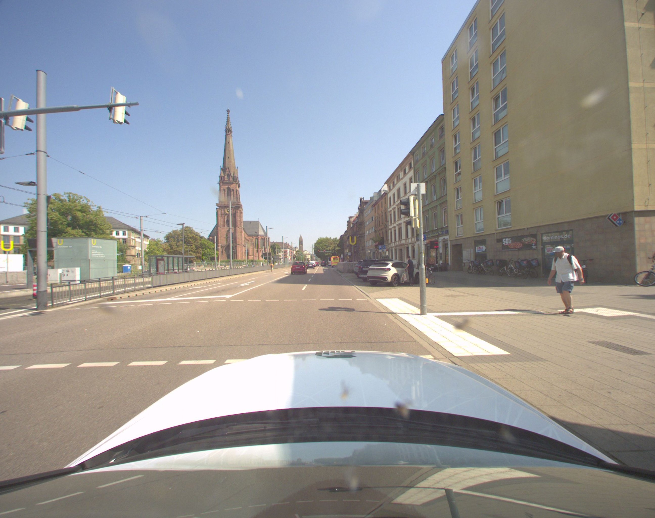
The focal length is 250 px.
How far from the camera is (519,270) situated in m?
16.1

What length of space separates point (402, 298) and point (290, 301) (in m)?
4.32

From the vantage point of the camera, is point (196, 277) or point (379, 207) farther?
point (379, 207)

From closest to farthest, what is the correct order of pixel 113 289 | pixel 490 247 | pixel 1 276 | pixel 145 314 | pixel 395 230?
pixel 145 314 → pixel 113 289 → pixel 490 247 → pixel 1 276 → pixel 395 230

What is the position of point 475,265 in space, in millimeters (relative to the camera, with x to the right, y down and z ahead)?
(11927, 641, 20352)

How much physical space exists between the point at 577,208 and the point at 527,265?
3.89 m

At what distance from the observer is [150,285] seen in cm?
1717

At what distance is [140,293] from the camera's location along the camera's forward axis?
13.5 meters

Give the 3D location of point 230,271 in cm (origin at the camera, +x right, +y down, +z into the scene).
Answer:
(-1183, 156, 2840)

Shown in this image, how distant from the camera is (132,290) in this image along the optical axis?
558 inches

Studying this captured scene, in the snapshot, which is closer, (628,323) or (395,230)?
(628,323)

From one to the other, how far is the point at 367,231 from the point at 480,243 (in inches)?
2077

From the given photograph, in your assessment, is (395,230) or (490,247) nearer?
(490,247)

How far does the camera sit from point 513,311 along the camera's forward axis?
6.83 m

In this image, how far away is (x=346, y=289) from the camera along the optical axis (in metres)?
13.0

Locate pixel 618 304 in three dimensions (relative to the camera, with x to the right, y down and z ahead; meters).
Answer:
(8.37, 1.36, 7.16)

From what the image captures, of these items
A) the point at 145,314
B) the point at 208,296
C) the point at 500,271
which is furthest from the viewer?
the point at 500,271

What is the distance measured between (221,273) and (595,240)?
28.7 metres

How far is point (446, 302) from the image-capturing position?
28.1ft

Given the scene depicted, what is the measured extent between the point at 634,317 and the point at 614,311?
0.66 meters

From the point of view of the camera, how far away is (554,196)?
14338mm

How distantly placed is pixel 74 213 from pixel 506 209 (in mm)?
89109

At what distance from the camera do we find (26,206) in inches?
2344
